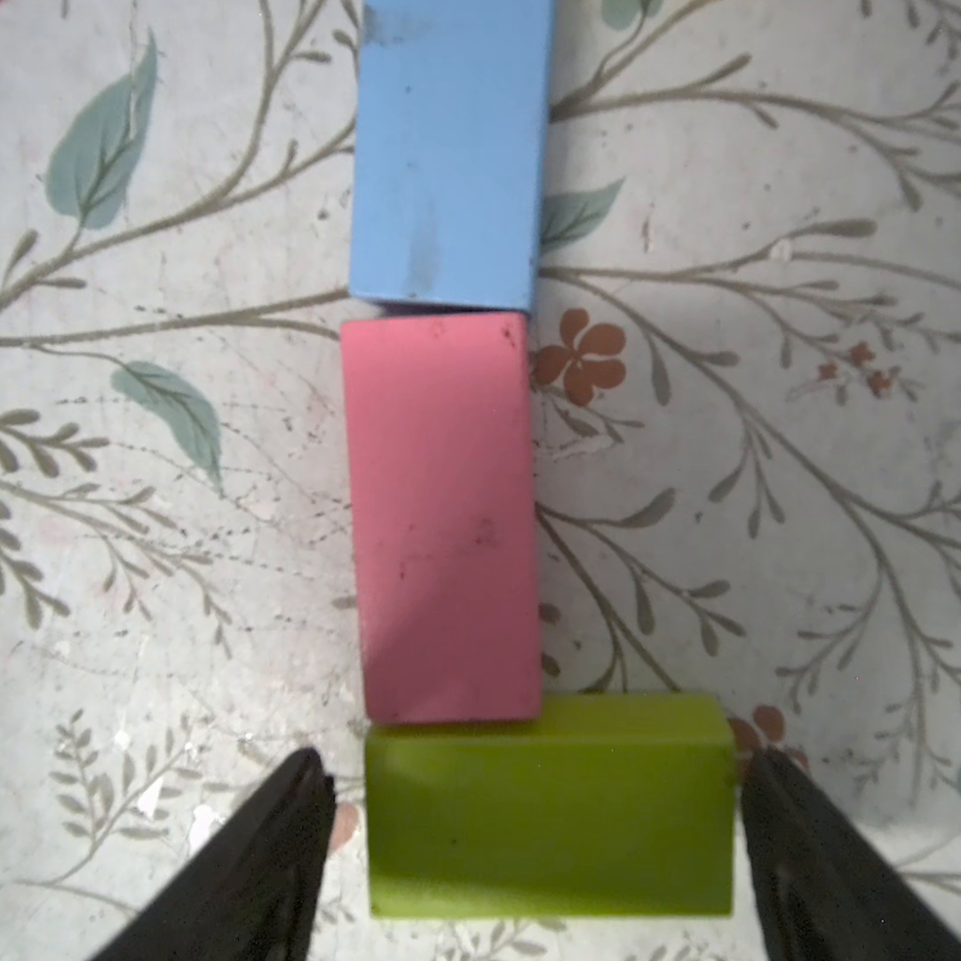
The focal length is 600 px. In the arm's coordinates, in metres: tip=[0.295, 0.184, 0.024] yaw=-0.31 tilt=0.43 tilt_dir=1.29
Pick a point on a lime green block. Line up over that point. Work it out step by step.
Lime green block: at (548, 807)
Going straight down, the gripper lands at: (547, 777)
Error right in the image ~ 0.000 m
Error up in the image ~ -0.005 m
Image right, in the arm's axes = (cos(yaw), sin(yaw)) = (cos(-0.31), sin(-0.31)) = (0.952, -0.305)
Image up, in the arm's axes = (-sin(yaw), cos(yaw)) = (0.305, 0.952)
Move = error right * image right + error up * image up = 0.000 * (0.952, -0.305) + (-0.005) * (0.305, 0.952) = (-0.002, -0.005) m
Target = tip + move = (0.295, 0.184) + (-0.002, -0.005) = (0.293, 0.179) m
Distance to move = sqrt((-0.002)**2 + (-0.005)**2) = 0.005 m
Lined up before the move (within 0.02 m)? 0.005 < 0.02, so yes
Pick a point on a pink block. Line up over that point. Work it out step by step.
Pink block: at (443, 519)
Going straight down, the gripper lands at: (547, 777)
Error right in the image ~ -0.017 m
Error up in the image ~ 0.040 m
Image right, in the arm's axes = (cos(yaw), sin(yaw)) = (cos(-0.31), sin(-0.31)) = (0.952, -0.305)
Image up, in the arm's axes = (-sin(yaw), cos(yaw)) = (0.305, 0.952)
Move = error right * image right + error up * image up = -0.017 * (0.952, -0.305) + 0.040 * (0.305, 0.952) = (-0.004, 0.043) m
Target = tip + move = (0.295, 0.184) + (-0.004, 0.043) = (0.291, 0.227) m
Distance to move = sqrt((-0.004)**2 + 0.043**2) = 0.043 m
Lined up before the move (within 0.02 m)? 0.043 >= 0.02, so no
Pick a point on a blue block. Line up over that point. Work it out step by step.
Blue block: at (448, 116)
Going straight down, the gripper lands at: (547, 777)
Error right in the image ~ -0.015 m
Error up in the image ~ 0.096 m
Image right, in the arm's axes = (cos(yaw), sin(yaw)) = (cos(-0.31), sin(-0.31)) = (0.952, -0.305)
Image up, in the arm's axes = (-sin(yaw), cos(yaw)) = (0.305, 0.952)
Move = error right * image right + error up * image up = -0.015 * (0.952, -0.305) + 0.096 * (0.305, 0.952) = (0.015, 0.096) m
Target = tip + move = (0.295, 0.184) + (0.015, 0.096) = (0.310, 0.280) m
Distance to move = sqrt(0.015**2 + 0.096**2) = 0.097 m
Lined up before the move (within 0.02 m)? 0.097 >= 0.02, so no
